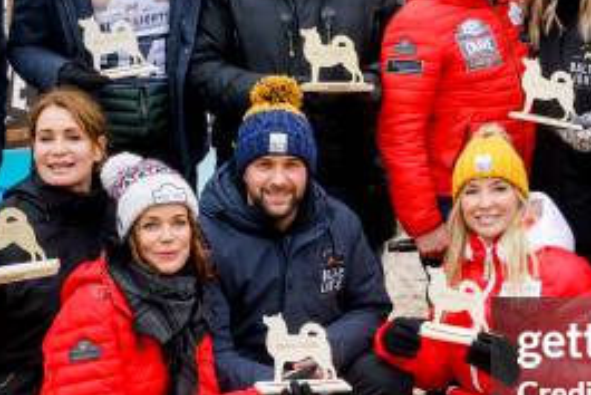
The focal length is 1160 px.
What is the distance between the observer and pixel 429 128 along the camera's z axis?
3601 millimetres

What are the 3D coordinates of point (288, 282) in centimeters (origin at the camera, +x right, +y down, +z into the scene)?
(-2, 24, 329)

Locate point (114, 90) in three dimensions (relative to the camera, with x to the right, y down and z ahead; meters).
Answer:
(-0.54, -0.32, 3.53)

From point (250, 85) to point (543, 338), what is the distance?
1.15 m

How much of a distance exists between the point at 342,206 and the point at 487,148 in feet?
1.73

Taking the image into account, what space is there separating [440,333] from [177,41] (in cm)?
133

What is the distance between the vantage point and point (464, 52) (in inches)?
137

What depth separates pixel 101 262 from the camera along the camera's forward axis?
2951mm

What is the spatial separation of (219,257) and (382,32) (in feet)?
3.25

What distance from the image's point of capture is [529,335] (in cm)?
309

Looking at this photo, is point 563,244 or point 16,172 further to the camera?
point 16,172

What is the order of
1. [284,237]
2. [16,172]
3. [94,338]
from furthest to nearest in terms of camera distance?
[16,172], [284,237], [94,338]

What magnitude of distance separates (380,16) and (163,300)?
1.35 metres

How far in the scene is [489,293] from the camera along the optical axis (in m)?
3.11

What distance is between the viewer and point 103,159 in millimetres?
3236

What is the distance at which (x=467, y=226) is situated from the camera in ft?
10.3

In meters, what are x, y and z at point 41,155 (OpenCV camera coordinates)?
(-0.68, -0.11, 3.14)

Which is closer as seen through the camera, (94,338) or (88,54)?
(94,338)

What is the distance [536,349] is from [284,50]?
124 centimetres

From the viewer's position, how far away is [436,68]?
348 centimetres

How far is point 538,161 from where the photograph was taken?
3563 millimetres

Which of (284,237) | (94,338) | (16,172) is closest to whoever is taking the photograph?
(94,338)
